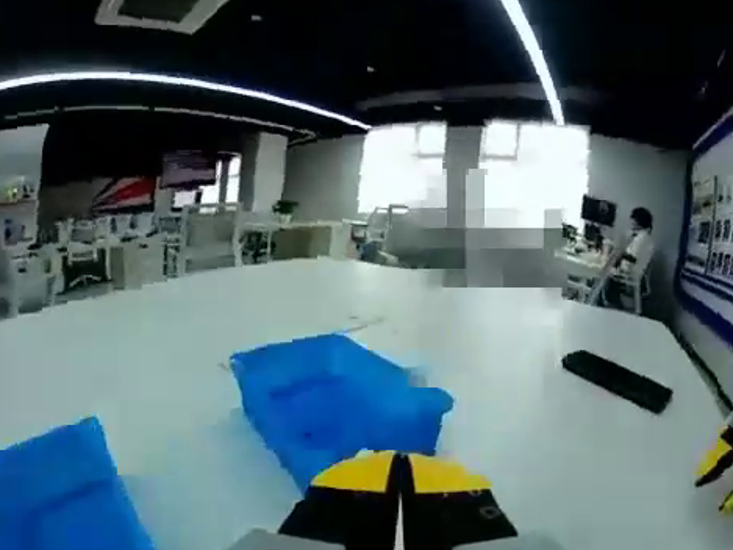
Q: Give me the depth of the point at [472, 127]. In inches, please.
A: 178.3 in
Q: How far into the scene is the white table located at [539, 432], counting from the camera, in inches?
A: 9.9 in
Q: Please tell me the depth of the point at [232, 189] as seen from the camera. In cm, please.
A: 604.7 cm
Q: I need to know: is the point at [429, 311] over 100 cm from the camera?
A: nope
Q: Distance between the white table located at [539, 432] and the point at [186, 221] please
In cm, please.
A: 229.2 cm
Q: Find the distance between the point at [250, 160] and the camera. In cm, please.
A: 588.3 cm
